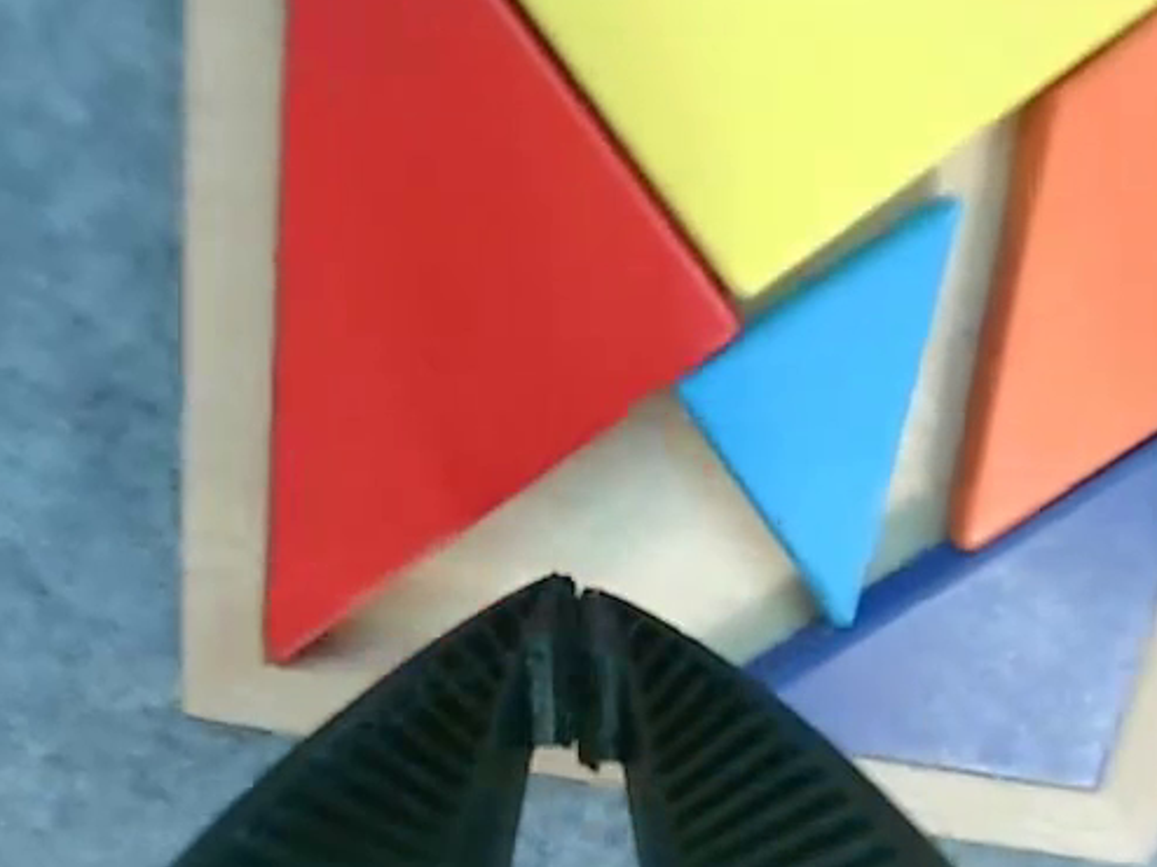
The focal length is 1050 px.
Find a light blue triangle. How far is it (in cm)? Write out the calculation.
Position in the image: (802, 401)
Endpoints: (706, 365), (904, 414)
Size in pixels = sqrt((904 - 706)^2 + (414 - 365)^2) = 204 px
True size ≈ 2.2 cm
Distance from the camera = focal length * true size / size in pixels = 1050 * 2.2 / 204 = 11.3 cm
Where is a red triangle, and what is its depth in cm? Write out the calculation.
Position in the image: (490, 289)
Endpoints: (279, 252), (700, 267)
Size in pixels = sqrt((700 - 279)^2 + (267 - 252)^2) = 421 px
True size ≈ 4.4 cm
Distance from the camera = focal length * true size / size in pixels = 1050 * 4.4 / 421 = 11.0 cm
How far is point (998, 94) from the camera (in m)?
0.10
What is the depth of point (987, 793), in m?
0.13
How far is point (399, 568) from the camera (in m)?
0.12
